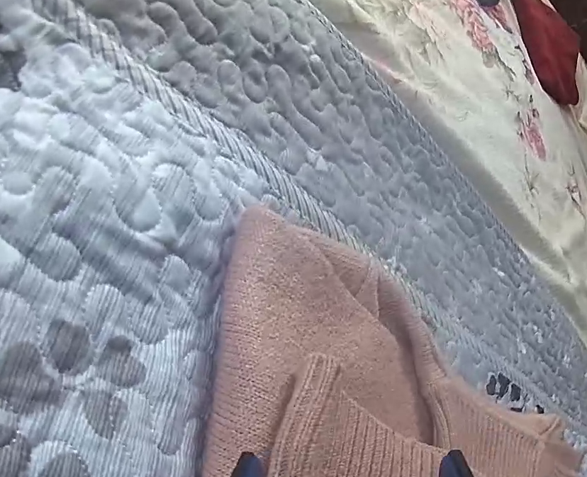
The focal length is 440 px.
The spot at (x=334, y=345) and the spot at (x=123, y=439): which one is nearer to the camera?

the spot at (x=123, y=439)

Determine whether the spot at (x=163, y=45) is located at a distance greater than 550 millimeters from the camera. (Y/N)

N

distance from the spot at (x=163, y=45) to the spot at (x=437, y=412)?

roughly 279 millimeters

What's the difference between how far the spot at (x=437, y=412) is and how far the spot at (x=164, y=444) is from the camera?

roughly 102 millimeters

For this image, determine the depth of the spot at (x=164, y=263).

roughly 188 millimeters

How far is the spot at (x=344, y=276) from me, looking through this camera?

roughly 241 millimeters

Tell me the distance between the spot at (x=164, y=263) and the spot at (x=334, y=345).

roughly 93 millimeters

